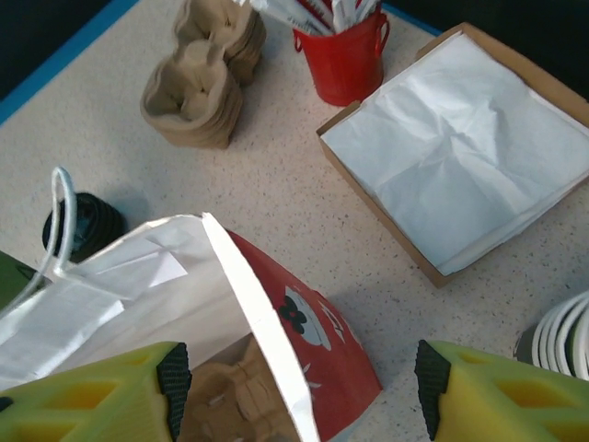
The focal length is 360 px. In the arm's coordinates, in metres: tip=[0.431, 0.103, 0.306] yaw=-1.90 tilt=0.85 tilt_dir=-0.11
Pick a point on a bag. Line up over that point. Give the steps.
Bag: pixel (182, 280)
Where the gripper would land: (358, 360)
Gap right in the image ≈ -0.098 m
Gap up in the image ≈ 0.046 m
Image right, in the arm's axes = (cos(yaw), sin(yaw)) = (cos(-1.90), sin(-1.90)) = (-0.323, -0.946)
Image up, in the arm's axes = (-sin(yaw), cos(yaw)) = (0.946, -0.323)
Move = gap right × image right + gap up × image up = -0.098 × (-0.323, -0.946) + 0.046 × (0.946, -0.323) = (0.075, 0.078) m
Goal = tip + move = (0.431, 0.103) + (0.075, 0.078) = (0.506, 0.181) m
Length of the move = √(0.075² + 0.078²) = 0.108 m
Lined up already (within 0.02 m)? 0.108 ≥ 0.02, so no
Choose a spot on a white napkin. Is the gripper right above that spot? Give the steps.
White napkin: pixel (458, 149)
Where the gripper would land: (358, 360)
Gap right in the image ≈ 0.105 m
Gap up in the image ≈ 0.197 m
Image right, in the arm's axes = (cos(yaw), sin(yaw)) = (cos(-1.90), sin(-1.90)) = (-0.323, -0.946)
Image up, in the arm's axes = (-sin(yaw), cos(yaw)) = (0.946, -0.323)
Move = gap right × image right + gap up × image up = 0.105 × (-0.323, -0.946) + 0.197 × (0.946, -0.323) = (0.152, -0.163) m
Goal = tip + move = (0.431, 0.103) + (0.152, -0.163) = (0.583, -0.060) m
Length of the move = √(0.152² + (-0.163)²) = 0.223 m
Lined up (within 0.02 m)? 0.223 ≥ 0.02, so no
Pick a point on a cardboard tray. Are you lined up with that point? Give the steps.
Cardboard tray: pixel (535, 77)
Where the gripper would land: (358, 360)
Gap right in the image ≈ 0.187 m
Gap up in the image ≈ 0.264 m
Image right, in the arm's axes = (cos(yaw), sin(yaw)) = (cos(-1.90), sin(-1.90)) = (-0.323, -0.946)
Image up, in the arm's axes = (-sin(yaw), cos(yaw)) = (0.946, -0.323)
Move = gap right × image right + gap up × image up = 0.187 × (-0.323, -0.946) + 0.264 × (0.946, -0.323) = (0.189, -0.262) m
Goal = tip + move = (0.431, 0.103) + (0.189, -0.262) = (0.620, -0.159) m
Length of the move = √(0.189² + (-0.262)²) = 0.323 m
Lined up (within 0.02 m)? 0.323 ≥ 0.02, so no
